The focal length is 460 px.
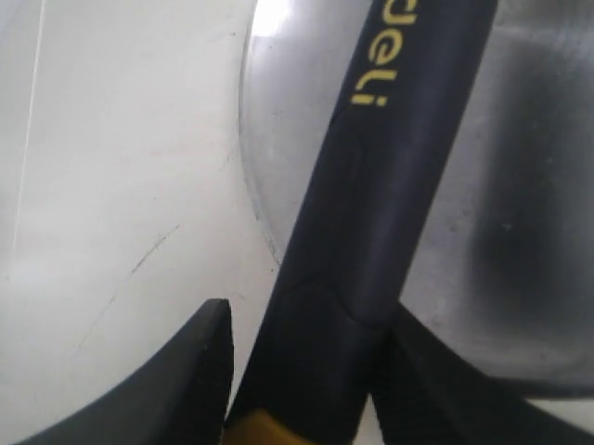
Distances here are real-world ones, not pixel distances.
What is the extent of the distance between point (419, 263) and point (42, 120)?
20.02 inches

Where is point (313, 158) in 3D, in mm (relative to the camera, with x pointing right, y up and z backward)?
(7, 18, -174)

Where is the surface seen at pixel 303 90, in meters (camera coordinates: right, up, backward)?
(0.003, 0.046, -0.183)

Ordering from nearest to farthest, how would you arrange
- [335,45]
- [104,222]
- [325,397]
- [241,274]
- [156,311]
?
[325,397]
[335,45]
[241,274]
[156,311]
[104,222]

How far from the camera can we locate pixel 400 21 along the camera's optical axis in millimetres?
98

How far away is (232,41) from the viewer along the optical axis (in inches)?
9.59

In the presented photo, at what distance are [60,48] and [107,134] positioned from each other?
0.661 feet

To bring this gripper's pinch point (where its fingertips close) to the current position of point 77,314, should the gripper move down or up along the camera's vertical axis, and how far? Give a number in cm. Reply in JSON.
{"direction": "down", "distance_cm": 5.3}

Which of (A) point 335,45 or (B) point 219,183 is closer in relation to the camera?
(A) point 335,45

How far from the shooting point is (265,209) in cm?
18.2

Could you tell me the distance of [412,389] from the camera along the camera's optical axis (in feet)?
0.274

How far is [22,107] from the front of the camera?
1.943 ft

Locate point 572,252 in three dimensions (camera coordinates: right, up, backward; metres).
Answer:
(0.064, -0.011, -0.107)

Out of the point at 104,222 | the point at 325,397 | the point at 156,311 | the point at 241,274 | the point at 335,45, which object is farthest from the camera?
the point at 104,222

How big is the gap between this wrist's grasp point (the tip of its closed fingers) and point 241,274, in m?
0.095

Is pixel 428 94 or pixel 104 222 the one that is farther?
pixel 104 222

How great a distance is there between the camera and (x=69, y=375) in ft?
1.183

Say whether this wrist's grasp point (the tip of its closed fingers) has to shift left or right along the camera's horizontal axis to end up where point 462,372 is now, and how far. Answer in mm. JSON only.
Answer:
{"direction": "right", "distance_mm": 28}

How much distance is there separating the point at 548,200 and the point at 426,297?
4.1 cm

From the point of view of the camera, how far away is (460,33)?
9.5 centimetres

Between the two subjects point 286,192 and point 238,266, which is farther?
point 238,266

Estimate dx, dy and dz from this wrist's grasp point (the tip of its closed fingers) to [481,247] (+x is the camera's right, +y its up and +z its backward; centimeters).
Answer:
(4.8, 2.2, -0.3)

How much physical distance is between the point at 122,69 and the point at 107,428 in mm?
339

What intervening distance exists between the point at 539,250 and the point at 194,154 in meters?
0.189

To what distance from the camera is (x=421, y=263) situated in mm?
135

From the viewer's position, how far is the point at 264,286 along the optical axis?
7.79 inches

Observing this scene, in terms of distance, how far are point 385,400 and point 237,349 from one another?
115mm
